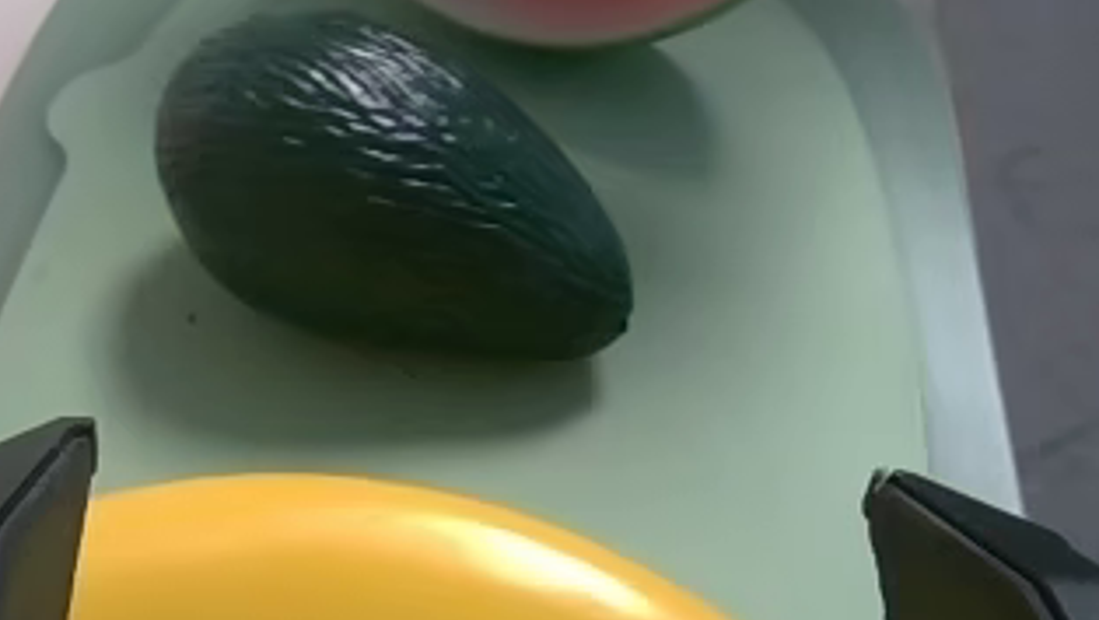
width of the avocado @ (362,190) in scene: 1.8 inches
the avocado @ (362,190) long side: 3.2 inches
